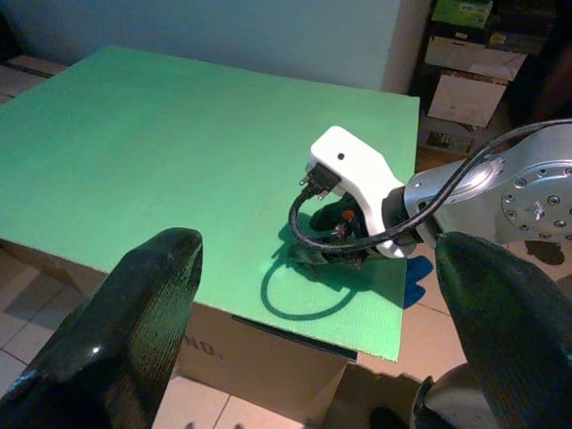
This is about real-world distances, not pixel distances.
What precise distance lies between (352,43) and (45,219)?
1.620ft

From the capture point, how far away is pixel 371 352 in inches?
12.34

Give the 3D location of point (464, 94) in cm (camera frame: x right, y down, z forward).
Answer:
(42.4, -29.6, 86.9)

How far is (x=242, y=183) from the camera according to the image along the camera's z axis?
1.442 feet

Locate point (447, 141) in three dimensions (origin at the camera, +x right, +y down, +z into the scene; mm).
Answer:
(438, -208, 997)

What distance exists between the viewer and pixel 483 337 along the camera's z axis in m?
0.08

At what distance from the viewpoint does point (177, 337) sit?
83mm

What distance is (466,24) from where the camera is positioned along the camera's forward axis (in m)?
0.77

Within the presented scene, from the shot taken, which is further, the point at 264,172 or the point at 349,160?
the point at 264,172

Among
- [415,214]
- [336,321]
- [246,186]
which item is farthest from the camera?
[246,186]

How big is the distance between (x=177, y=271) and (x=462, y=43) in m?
0.92

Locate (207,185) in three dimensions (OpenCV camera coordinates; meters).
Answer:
(-0.096, -0.037, 0.435)

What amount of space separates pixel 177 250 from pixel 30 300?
99.0 cm

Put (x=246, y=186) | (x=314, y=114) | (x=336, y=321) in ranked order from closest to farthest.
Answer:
(x=336, y=321)
(x=246, y=186)
(x=314, y=114)

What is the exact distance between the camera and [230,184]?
1.438 feet

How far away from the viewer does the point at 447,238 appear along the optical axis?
0.10 meters

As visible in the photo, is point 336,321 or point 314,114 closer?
point 336,321

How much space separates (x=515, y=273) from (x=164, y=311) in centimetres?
7.1

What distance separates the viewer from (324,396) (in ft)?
1.81

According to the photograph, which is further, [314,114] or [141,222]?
[314,114]

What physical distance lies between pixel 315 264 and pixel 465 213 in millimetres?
153

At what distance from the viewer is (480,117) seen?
896 mm
